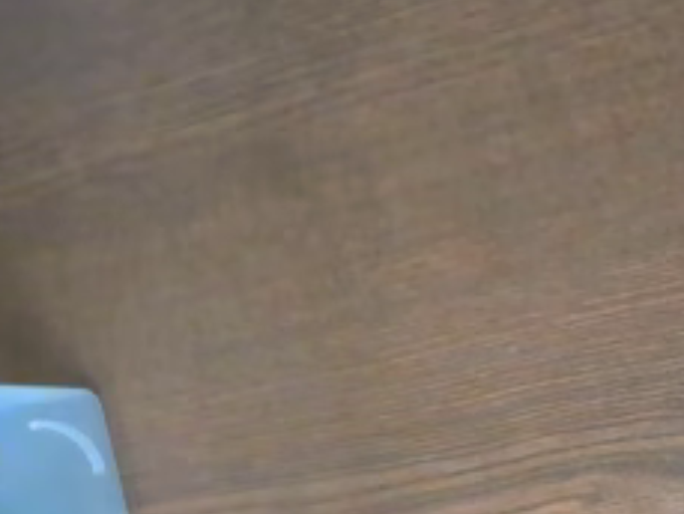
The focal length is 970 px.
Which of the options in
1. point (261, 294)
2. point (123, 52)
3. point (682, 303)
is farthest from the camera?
point (123, 52)

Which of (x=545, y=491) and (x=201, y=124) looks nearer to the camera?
(x=545, y=491)

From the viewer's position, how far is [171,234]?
0.429m

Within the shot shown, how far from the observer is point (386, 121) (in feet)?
1.298

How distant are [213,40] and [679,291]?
0.221 meters

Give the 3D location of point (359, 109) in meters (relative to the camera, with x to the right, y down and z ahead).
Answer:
(0.009, -0.059, 0.401)

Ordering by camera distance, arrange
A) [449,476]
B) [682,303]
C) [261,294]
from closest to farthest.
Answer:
[682,303]
[449,476]
[261,294]

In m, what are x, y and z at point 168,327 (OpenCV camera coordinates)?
(-0.068, 0.029, 0.426)

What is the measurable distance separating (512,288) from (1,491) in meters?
0.190

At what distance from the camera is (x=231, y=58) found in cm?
42.6

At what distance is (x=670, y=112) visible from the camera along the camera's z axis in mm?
351

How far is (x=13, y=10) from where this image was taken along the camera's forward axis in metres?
0.471

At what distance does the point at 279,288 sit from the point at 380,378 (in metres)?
0.057

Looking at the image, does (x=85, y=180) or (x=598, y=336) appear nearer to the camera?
(x=598, y=336)

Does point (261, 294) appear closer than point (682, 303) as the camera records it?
No

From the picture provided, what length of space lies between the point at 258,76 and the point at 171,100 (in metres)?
0.040

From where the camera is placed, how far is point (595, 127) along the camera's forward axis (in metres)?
0.362

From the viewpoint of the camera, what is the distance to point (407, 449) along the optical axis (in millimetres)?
380

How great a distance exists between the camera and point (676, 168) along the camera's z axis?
0.348m

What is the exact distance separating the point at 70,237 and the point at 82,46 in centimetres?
8.3

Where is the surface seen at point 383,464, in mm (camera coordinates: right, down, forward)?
(17, 81, 383)

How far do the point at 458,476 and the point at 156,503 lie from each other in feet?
0.424

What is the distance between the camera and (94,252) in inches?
17.45
